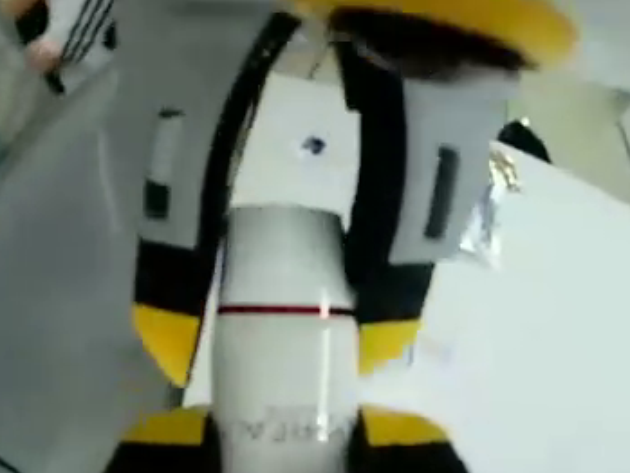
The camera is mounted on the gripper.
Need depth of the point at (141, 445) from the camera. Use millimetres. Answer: I'd say 76 millimetres.
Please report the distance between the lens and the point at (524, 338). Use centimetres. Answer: Somewhere near 37.6 centimetres.
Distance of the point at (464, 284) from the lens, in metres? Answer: Estimated at 0.384 metres.
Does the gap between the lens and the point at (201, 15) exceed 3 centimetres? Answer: Yes
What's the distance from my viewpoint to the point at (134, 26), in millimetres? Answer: It's roughly 62 millimetres from the lens.
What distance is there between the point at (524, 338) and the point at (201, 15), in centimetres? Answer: They're about 43.9 centimetres apart.
